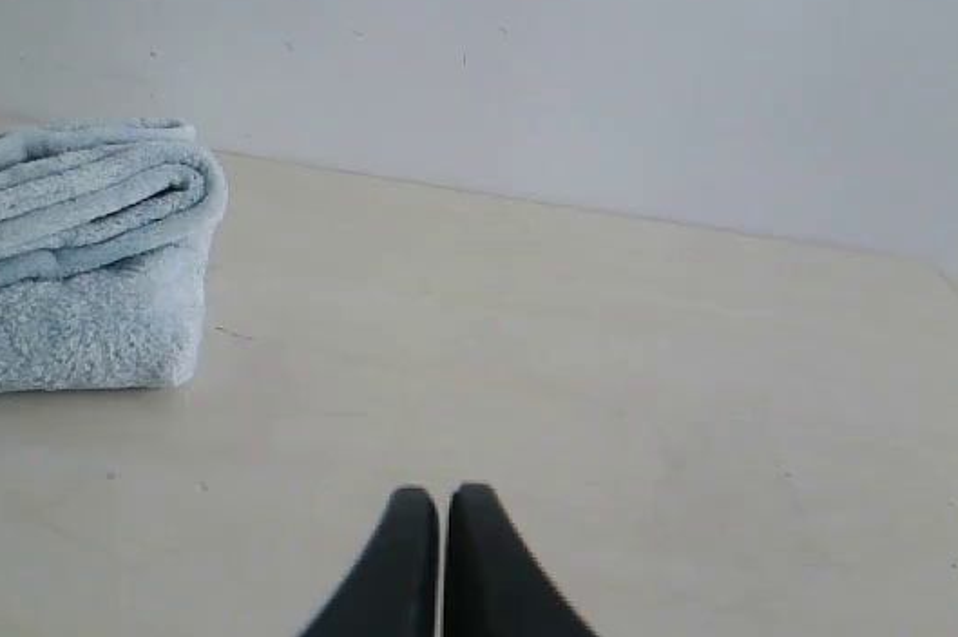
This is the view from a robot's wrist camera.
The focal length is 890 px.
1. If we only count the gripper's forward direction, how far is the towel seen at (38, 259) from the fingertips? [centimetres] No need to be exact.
28
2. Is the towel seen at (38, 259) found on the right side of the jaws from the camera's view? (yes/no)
no
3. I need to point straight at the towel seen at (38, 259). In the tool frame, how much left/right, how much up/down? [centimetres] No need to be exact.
18 to the left, then 4 down
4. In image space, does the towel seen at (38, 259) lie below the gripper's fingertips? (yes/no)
no
